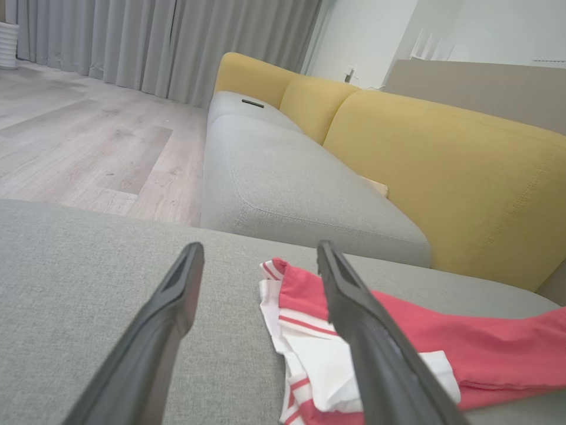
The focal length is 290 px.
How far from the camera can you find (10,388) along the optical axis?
0.146m

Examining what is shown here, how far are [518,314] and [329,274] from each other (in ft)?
1.737

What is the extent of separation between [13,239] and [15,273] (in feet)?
0.194

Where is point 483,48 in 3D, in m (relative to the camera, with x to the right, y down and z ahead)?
(1.021, -0.840, 1.545)

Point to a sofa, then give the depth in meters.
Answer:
[459, 177], 0.813 meters

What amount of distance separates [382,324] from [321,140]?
1.730 meters

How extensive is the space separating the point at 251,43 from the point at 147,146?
2259 mm

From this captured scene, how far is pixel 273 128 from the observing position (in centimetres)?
131.4

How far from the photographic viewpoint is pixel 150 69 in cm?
315.1

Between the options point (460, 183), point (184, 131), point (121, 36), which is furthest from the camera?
point (121, 36)

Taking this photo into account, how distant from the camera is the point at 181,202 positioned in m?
1.194

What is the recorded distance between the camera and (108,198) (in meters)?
1.034

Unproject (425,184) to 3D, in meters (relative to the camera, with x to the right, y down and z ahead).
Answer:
(0.431, -0.084, 0.910)

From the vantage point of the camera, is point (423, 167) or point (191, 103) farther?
point (191, 103)

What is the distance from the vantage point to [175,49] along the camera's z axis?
314.3 centimetres

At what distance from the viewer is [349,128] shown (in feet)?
4.711

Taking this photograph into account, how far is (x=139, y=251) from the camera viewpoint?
0.974ft

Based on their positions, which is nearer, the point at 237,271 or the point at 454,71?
the point at 237,271
